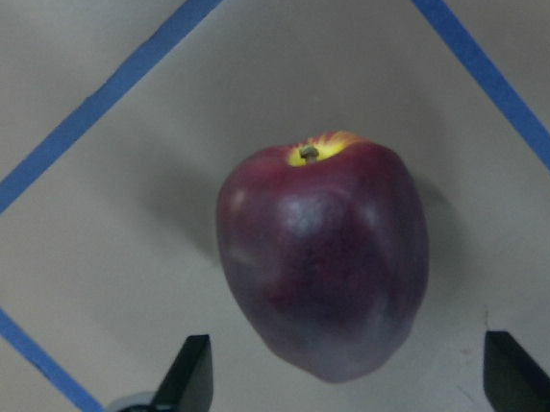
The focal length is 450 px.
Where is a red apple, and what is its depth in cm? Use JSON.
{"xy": [323, 234], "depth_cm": 13.1}
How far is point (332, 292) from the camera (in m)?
0.133
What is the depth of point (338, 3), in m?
0.180
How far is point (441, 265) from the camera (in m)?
0.200
